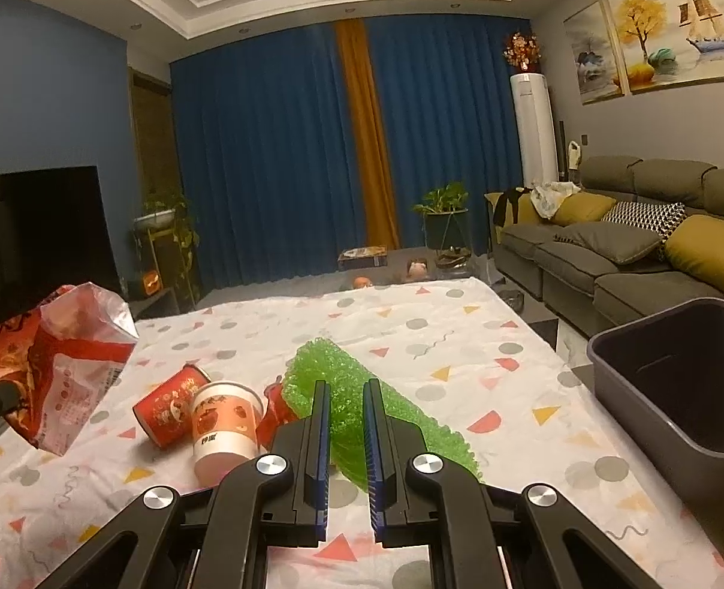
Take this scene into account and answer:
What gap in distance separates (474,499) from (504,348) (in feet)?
1.332

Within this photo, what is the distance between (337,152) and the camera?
3.173 metres

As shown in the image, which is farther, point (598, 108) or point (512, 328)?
point (598, 108)

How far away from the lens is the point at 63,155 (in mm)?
1546

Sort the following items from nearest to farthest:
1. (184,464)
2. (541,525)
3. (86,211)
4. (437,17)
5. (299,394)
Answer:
1. (541,525)
2. (299,394)
3. (184,464)
4. (86,211)
5. (437,17)

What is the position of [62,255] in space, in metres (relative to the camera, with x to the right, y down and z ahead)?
(-1.503, -0.208, 1.414)

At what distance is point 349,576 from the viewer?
7.20 inches

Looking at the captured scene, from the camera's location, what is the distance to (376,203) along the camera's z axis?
3303 millimetres

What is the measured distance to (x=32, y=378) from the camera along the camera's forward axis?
0.179 m

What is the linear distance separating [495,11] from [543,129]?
1309 millimetres

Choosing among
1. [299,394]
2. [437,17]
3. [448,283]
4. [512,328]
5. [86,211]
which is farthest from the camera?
[437,17]

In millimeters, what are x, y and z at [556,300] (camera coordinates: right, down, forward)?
(1068, 29, 1843)

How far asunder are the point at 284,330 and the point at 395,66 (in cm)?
322.5

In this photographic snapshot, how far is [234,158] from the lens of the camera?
3159mm

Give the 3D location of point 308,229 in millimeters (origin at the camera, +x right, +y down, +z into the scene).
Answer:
(-490, -599, 3361)

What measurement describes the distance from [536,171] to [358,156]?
1.622 meters

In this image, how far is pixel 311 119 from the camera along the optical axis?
10.108 feet

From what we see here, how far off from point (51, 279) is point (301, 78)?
2684 millimetres

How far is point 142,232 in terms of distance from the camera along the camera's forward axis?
7.054 feet

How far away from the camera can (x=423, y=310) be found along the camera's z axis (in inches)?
23.24

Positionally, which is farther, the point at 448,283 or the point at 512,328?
the point at 448,283

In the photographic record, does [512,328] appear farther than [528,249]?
No

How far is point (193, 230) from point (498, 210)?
227.3 centimetres
